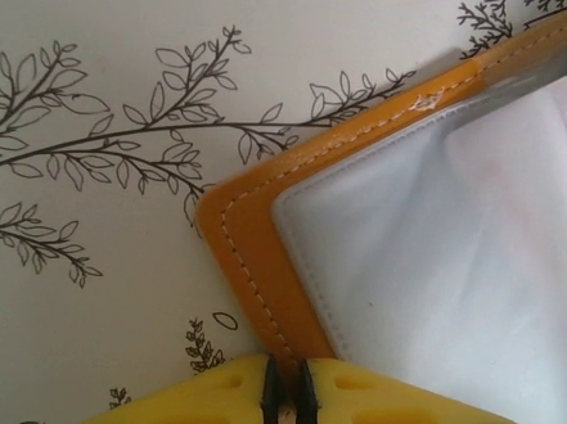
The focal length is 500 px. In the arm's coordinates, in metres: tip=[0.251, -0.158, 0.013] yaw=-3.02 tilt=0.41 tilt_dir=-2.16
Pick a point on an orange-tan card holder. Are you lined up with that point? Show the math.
Orange-tan card holder: at (251, 258)
Spot straight below the gripper: (289, 376)
Gap right in the image ≈ -0.007 m
Gap up in the image ≈ 0.024 m
Image right, in the arm's axes = (cos(yaw), sin(yaw)) = (cos(-3.02), sin(-3.02)) = (-0.993, -0.121)
Image up, in the arm's axes = (-sin(yaw), cos(yaw)) = (0.121, -0.993)
Move = gap right × image right + gap up × image up = -0.007 × (-0.993, -0.121) + 0.024 × (0.121, -0.993) = (0.010, -0.023) m
Goal = tip + move = (0.251, -0.158) + (0.010, -0.023) = (0.261, -0.181) m
Distance to move = √(0.010² + (-0.023)²) = 0.025 m
Lined up (within 0.02 m)? 0.025 ≥ 0.02, so no
